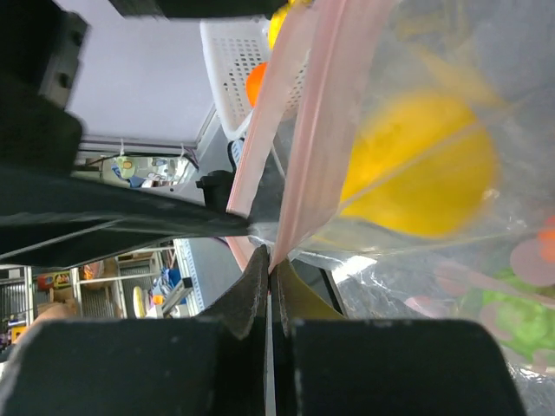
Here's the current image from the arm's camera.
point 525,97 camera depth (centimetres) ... 28
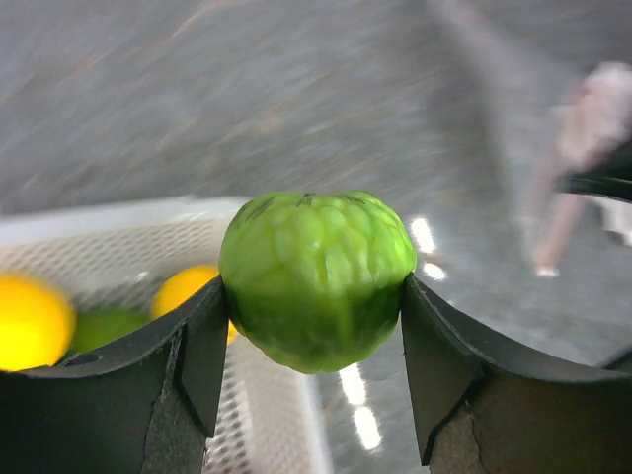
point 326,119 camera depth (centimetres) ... 46
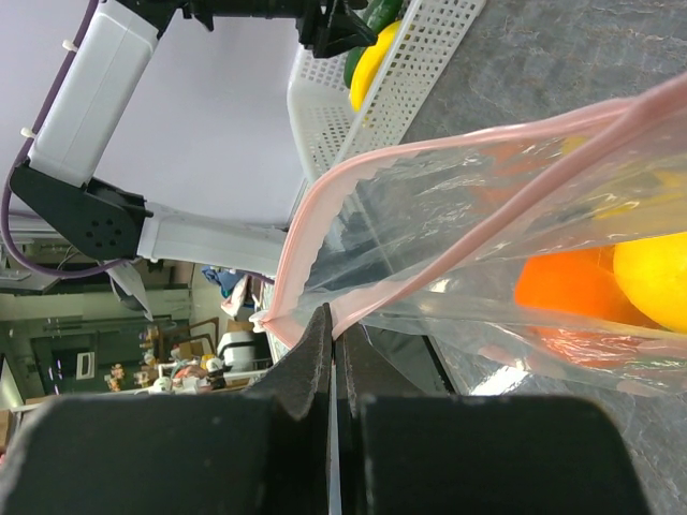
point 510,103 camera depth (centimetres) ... 43
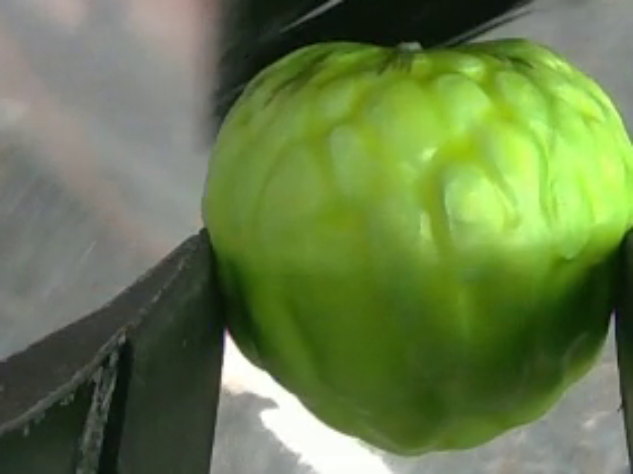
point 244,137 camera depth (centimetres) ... 14
